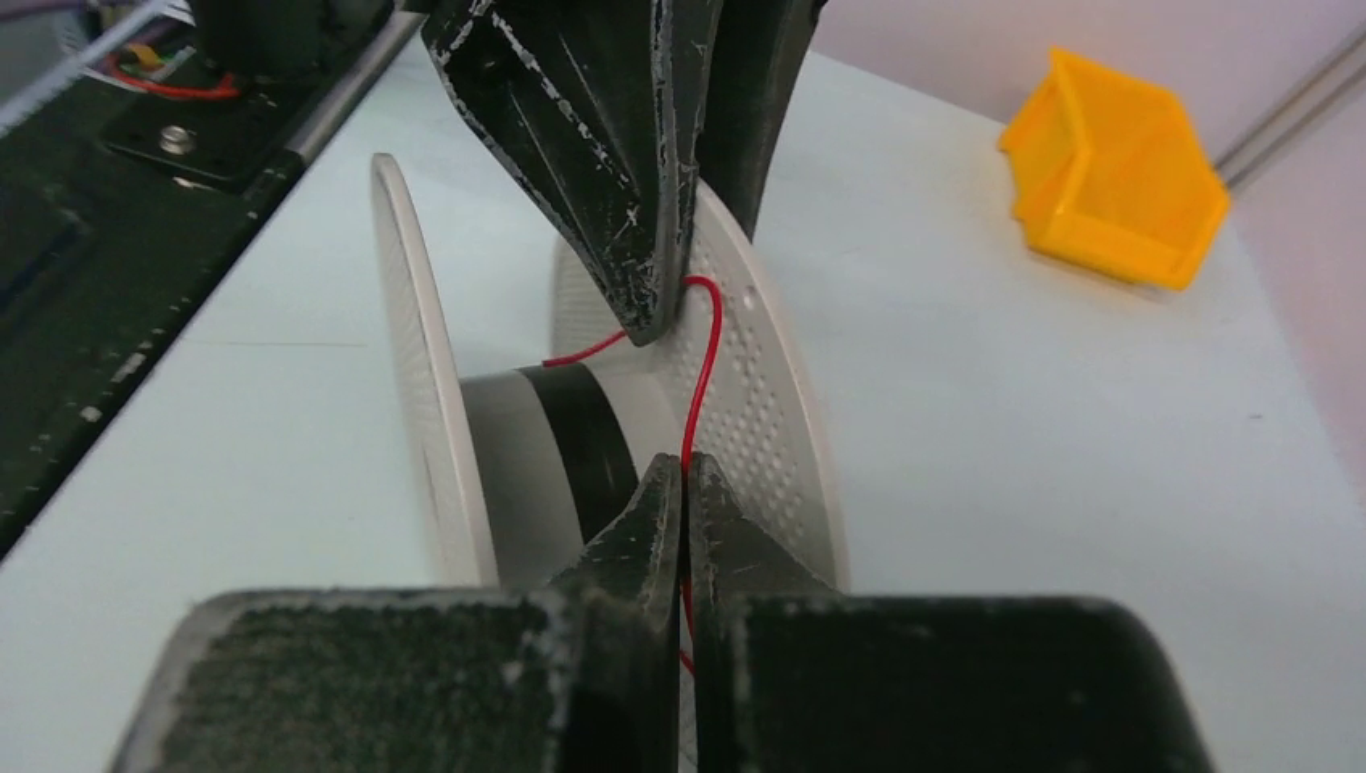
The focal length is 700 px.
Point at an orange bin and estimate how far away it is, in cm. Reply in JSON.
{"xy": [1121, 197], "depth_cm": 56.4}
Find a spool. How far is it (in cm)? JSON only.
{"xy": [538, 438], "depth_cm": 17.7}
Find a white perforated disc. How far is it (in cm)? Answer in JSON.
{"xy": [761, 434], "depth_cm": 14.5}
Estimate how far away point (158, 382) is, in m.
0.29
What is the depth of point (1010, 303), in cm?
47.9
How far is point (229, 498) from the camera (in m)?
0.28
